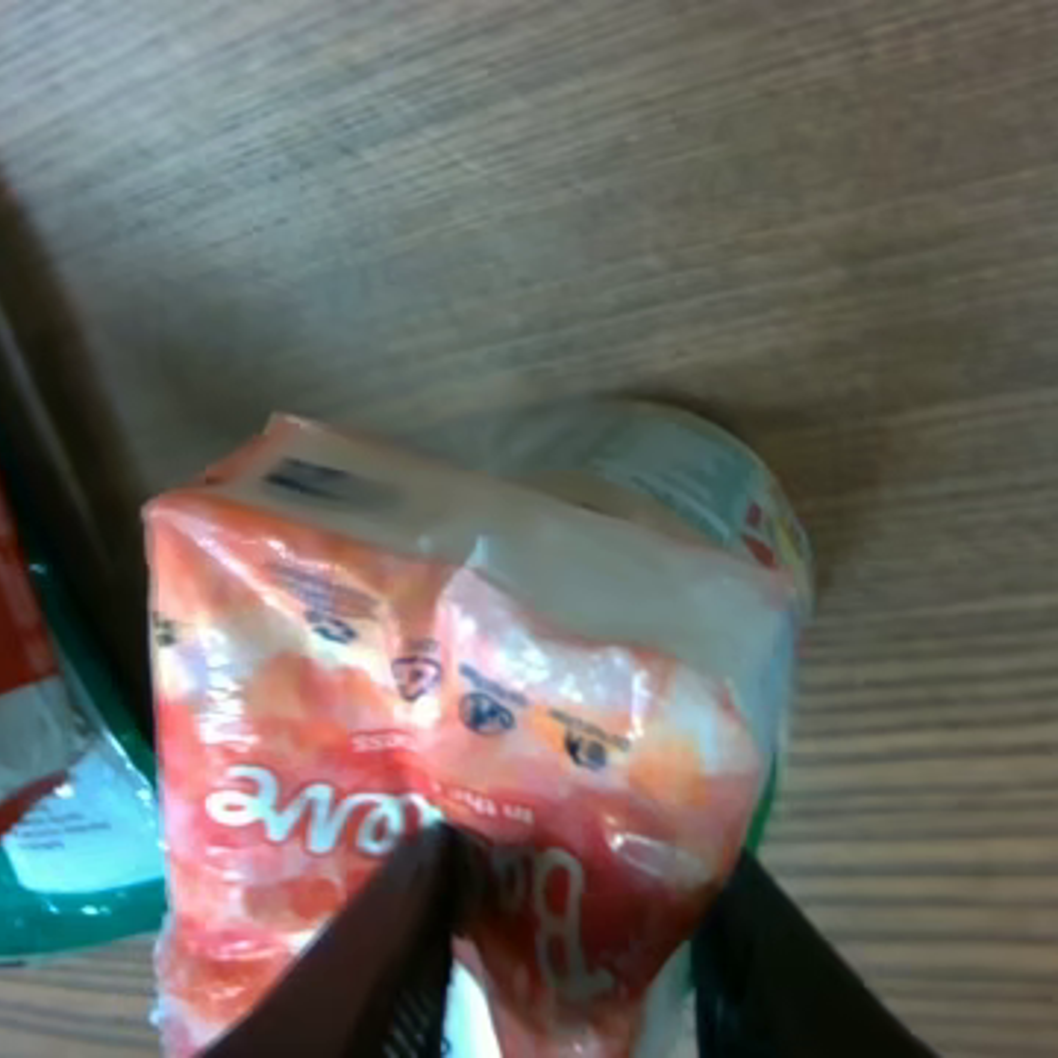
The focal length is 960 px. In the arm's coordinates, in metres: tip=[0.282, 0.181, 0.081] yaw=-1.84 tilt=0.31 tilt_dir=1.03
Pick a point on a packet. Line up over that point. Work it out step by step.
Packet: pixel (454, 650)
Spot straight below the gripper: (570, 877)
Offset right in the image ≈ -0.009 m
Offset up in the image ≈ 0.028 m
Image right, in the arm's axes = (cos(yaw), sin(yaw)) = (cos(-1.84), sin(-1.84)) = (-0.266, -0.964)
Image up, in the arm's axes = (-sin(yaw), cos(yaw)) = (0.964, -0.266)
Move = offset right × image right + offset up × image up = -0.009 × (-0.266, -0.964) + 0.028 × (0.964, -0.266) = (0.029, 0.001) m
New position = tip + move = (0.282, 0.181) + (0.029, 0.001) = (0.311, 0.182) m
Length of the move = √(0.029² + 0.001²) = 0.029 m
Lined up to begin with (within 0.02 m)? 0.029 ≥ 0.02, so no
